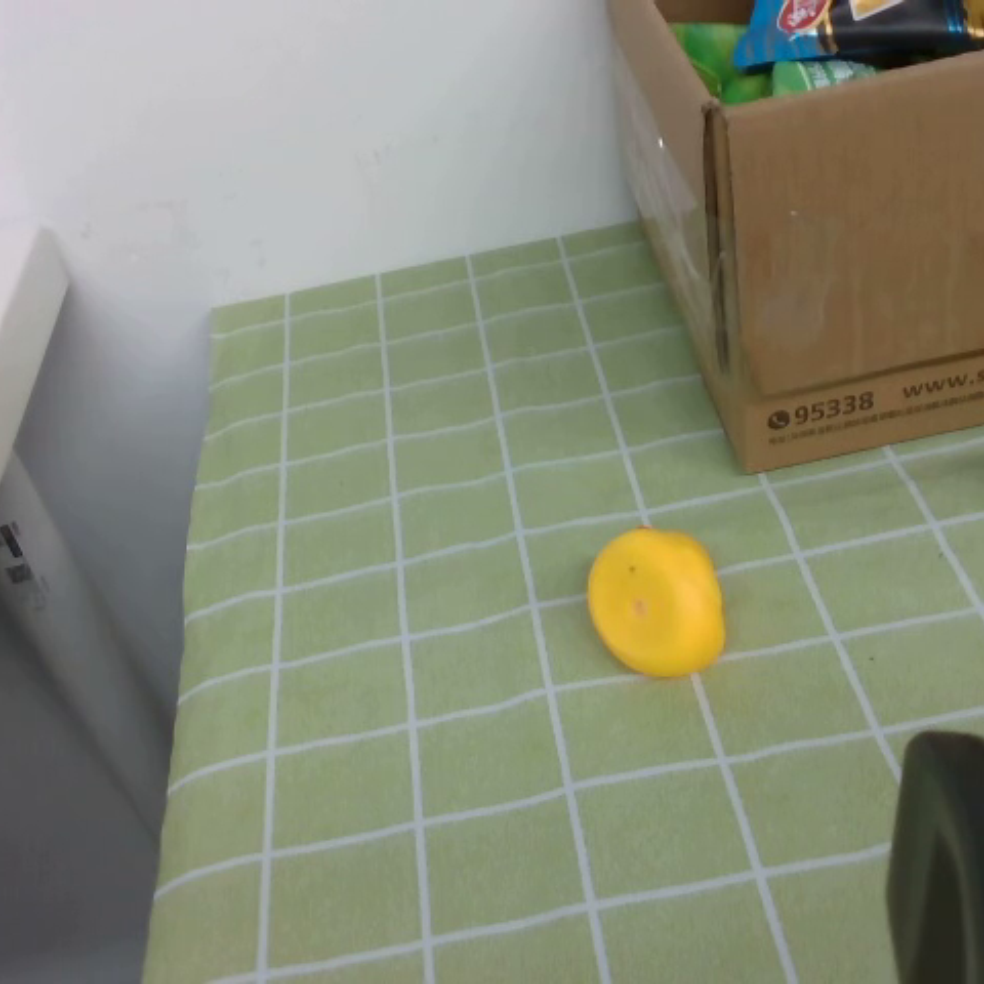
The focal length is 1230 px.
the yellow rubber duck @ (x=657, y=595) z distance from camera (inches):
16.5
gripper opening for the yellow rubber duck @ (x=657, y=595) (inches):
1.9
